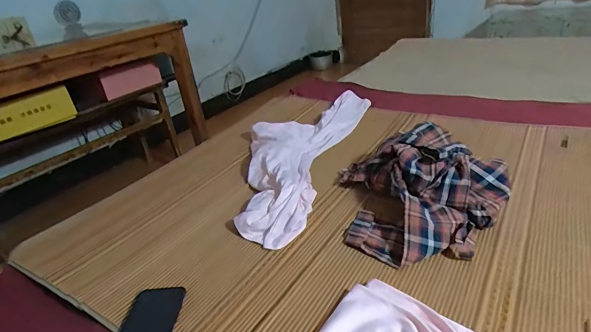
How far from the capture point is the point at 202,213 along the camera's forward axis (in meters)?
0.814

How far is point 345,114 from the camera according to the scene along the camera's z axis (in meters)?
1.148

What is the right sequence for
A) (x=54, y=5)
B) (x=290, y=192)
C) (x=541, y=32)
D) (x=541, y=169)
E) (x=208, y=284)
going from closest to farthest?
(x=208, y=284) < (x=290, y=192) < (x=541, y=169) < (x=54, y=5) < (x=541, y=32)

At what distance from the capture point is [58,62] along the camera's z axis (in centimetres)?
113.0

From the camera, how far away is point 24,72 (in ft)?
3.591

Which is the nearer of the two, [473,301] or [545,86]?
[473,301]

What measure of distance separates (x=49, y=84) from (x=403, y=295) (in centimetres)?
121.7

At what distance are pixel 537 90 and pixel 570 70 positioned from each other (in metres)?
0.184

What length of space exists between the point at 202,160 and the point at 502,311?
764 mm

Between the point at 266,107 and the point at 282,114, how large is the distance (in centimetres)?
5.7

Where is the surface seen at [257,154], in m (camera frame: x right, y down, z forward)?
(-0.095, -0.029, 0.924)

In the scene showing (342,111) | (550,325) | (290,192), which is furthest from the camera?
(342,111)

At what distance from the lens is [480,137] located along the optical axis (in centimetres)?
98.8

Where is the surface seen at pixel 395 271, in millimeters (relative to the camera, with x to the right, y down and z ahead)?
(164, 174, 612)

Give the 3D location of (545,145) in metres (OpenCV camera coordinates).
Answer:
(0.618, -0.049, 0.918)

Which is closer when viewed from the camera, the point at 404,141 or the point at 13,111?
the point at 404,141

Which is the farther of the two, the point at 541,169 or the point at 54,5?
the point at 54,5

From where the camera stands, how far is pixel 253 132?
3.498 ft

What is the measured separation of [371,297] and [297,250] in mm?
174

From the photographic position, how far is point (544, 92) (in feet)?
3.975

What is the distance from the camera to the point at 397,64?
1.611 meters

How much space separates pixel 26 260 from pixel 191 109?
993 mm

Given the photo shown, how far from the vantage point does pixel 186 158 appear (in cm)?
102.8
